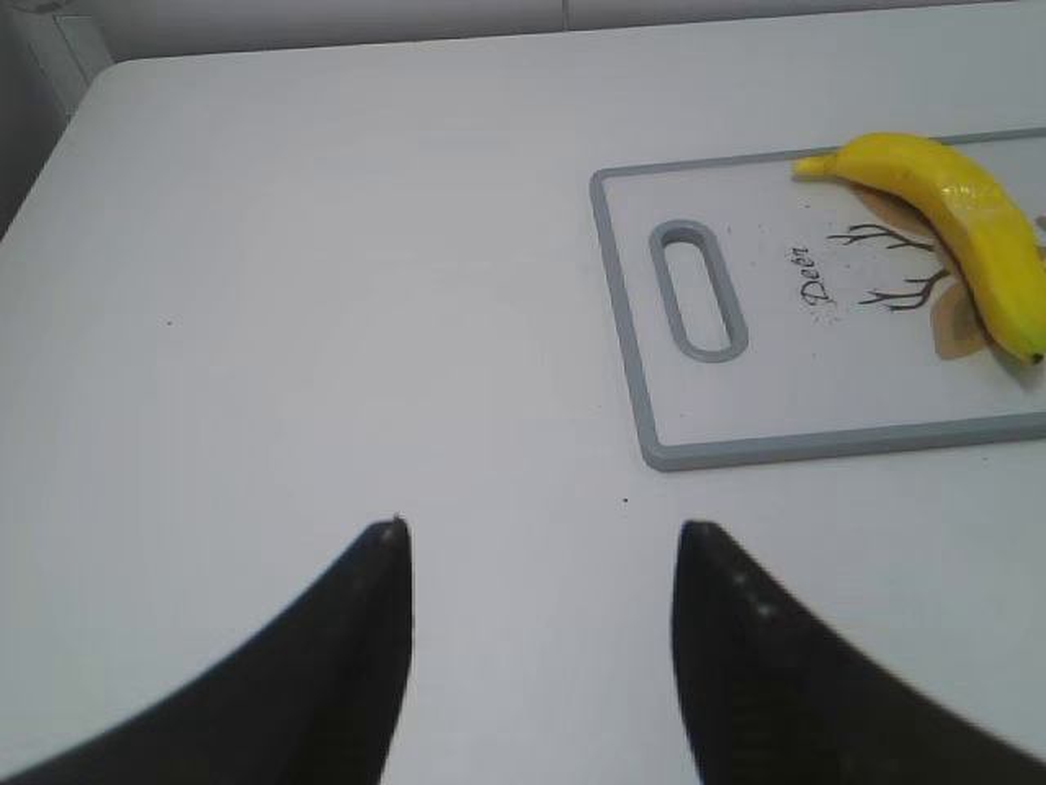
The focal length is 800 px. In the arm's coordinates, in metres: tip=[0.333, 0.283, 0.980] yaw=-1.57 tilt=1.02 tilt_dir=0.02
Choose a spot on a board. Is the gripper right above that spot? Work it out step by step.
Board: pixel (785, 444)
Spot straight below the gripper: below the image
Error right in the image ≈ 0.116 m
Error up in the image ≈ 0.165 m
Image right, in the arm's axes = (cos(yaw), sin(yaw)) = (cos(-1.57), sin(-1.57)) = (0.001, -1.000)
Image up, in the arm's axes = (-sin(yaw), cos(yaw)) = (1.000, 0.001)
Move = error right × image right + error up × image up = 0.116 × (0.001, -1.000) + 0.165 × (1.000, 0.001) = (0.165, -0.116) m
Target = tip + move = (0.333, 0.283) + (0.165, -0.116) = (0.498, 0.167) m
Length of the move = √(0.165² + (-0.116)²) = 0.202 m
Lined up (within 0.02 m)? 0.202 ≥ 0.02, so no
